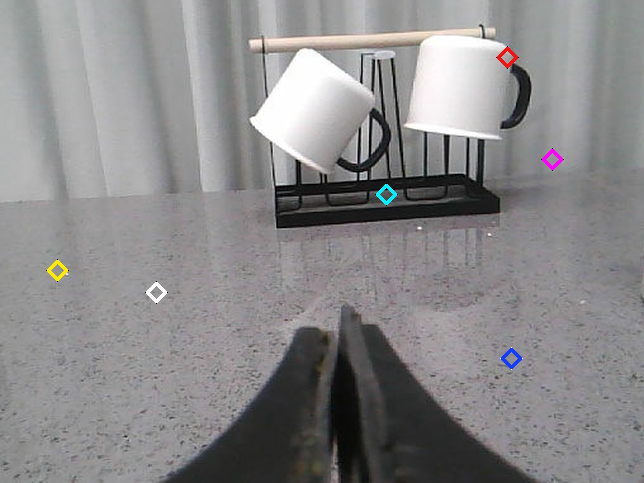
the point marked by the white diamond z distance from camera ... 47.2 cm
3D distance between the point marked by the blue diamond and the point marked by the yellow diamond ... 37.8 cm
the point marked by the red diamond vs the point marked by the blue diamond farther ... The point marked by the red diamond
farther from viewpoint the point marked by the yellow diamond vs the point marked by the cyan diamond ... The point marked by the cyan diamond
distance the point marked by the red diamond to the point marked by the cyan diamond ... 21.7 cm
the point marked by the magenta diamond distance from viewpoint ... 79.3 cm
